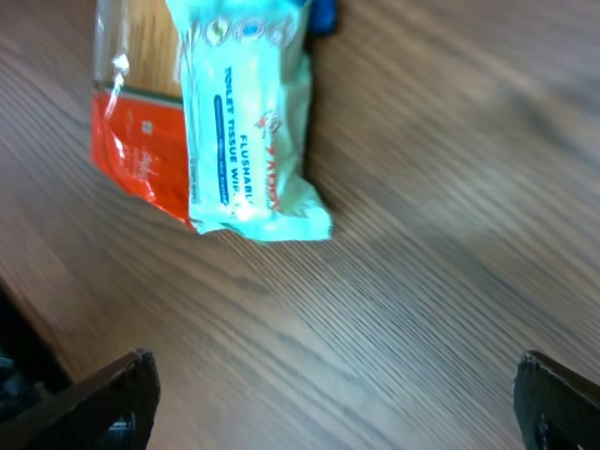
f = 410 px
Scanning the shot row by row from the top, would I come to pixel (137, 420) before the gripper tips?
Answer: No.
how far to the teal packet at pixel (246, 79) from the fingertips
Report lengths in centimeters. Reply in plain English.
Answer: Roughly 12.7 cm.
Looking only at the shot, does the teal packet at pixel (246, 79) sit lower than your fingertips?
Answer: No.
